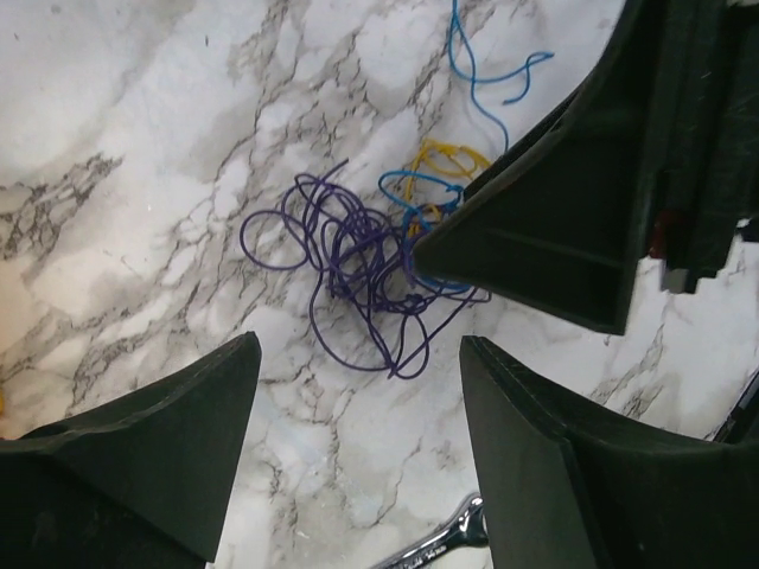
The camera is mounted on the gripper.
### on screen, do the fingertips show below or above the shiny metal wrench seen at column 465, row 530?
above

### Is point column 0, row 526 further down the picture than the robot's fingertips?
yes

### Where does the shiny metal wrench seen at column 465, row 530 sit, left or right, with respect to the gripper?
right

